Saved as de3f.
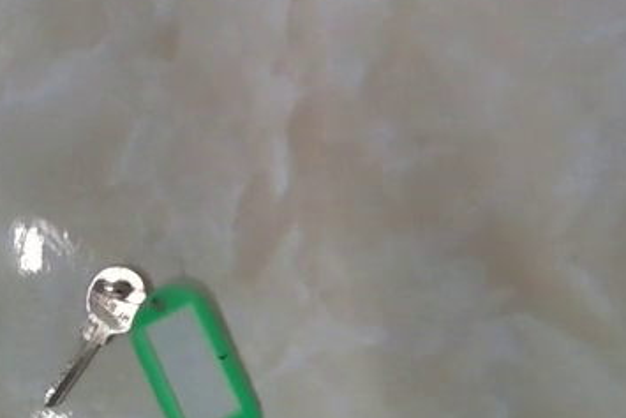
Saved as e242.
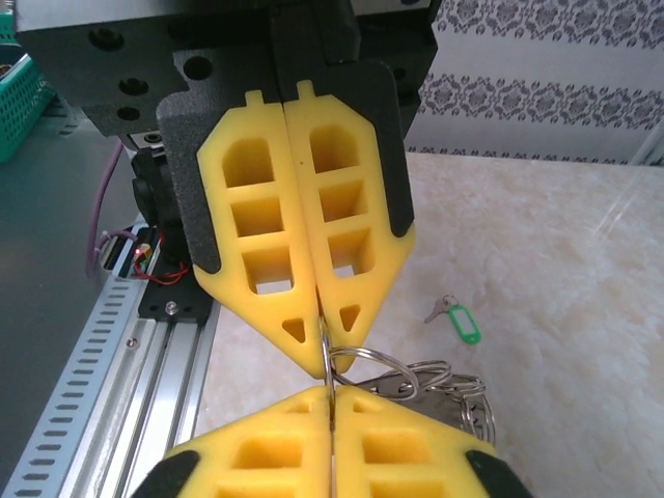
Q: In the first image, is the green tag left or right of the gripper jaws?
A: left
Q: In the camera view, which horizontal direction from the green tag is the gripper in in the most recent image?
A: left
